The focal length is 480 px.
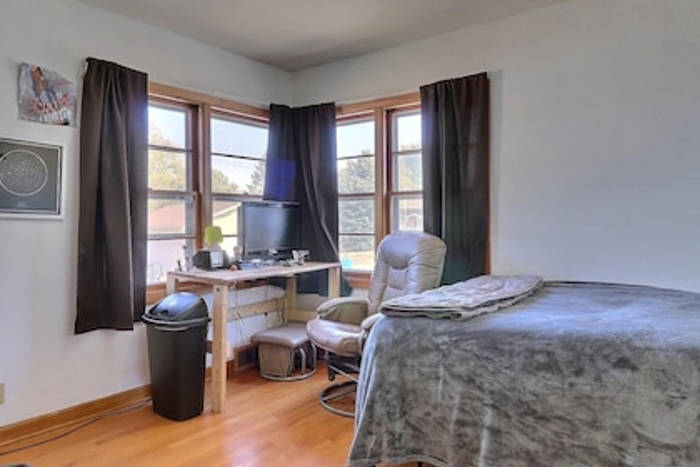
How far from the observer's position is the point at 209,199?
370 centimetres

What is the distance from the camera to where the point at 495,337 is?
1.90 metres

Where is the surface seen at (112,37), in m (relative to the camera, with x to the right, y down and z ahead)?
(-1.52, -1.25, 3.06)

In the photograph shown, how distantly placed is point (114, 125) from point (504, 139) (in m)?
2.53

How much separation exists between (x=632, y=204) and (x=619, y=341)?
1.48 metres

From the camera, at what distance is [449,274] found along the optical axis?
3436 mm

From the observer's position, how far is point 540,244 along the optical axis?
3167 mm

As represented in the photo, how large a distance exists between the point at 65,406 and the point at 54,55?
2.06m

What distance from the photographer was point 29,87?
2.67 m

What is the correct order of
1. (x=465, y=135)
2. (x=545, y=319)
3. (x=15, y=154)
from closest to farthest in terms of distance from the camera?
(x=545, y=319) → (x=15, y=154) → (x=465, y=135)

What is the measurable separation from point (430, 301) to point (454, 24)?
2116 millimetres

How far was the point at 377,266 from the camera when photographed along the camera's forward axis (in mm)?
3472

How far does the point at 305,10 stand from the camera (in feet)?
10.1

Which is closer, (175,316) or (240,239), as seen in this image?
(175,316)

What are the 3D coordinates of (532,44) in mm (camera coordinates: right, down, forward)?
(1193, -1237, 3182)

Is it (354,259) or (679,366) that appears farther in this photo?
(354,259)

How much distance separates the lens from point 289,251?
3.99m

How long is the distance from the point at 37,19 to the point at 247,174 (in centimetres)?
180

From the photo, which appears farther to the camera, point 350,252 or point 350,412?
point 350,252

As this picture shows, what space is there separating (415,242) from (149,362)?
194 cm

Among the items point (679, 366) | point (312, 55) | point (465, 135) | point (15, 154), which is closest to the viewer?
point (679, 366)

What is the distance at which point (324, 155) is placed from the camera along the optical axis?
4092 millimetres

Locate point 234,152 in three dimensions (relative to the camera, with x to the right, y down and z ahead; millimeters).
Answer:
(-962, -670, 3989)
